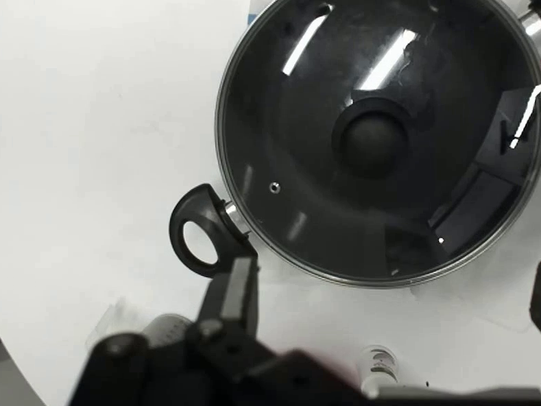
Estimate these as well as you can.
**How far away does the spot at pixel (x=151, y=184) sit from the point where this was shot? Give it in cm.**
55.9 cm

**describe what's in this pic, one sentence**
A wrist camera looks down at a dark pot with a glass lid and black handles on a pale table, with part of a black gripper blurred at the bottom and a small white cylindrical item nearby.

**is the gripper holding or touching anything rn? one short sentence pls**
The gripper doesn't appear to be holding anything, though its jaw is close to the pot's handle.

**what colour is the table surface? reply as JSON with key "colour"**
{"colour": "white"}

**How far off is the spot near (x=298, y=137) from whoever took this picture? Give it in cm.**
47.5 cm

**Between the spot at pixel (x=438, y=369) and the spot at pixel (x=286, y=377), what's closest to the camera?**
The spot at pixel (x=286, y=377)

